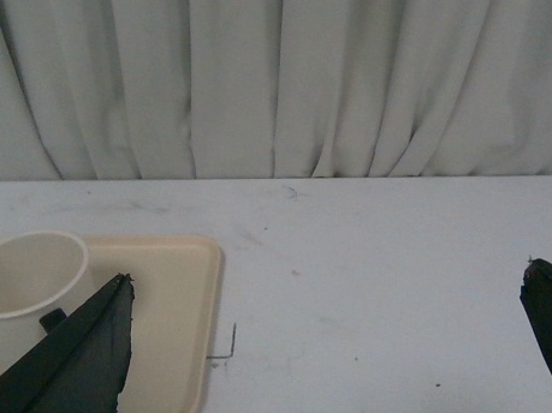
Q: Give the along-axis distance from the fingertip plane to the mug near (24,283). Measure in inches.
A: 8.9
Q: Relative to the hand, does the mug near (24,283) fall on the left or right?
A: left
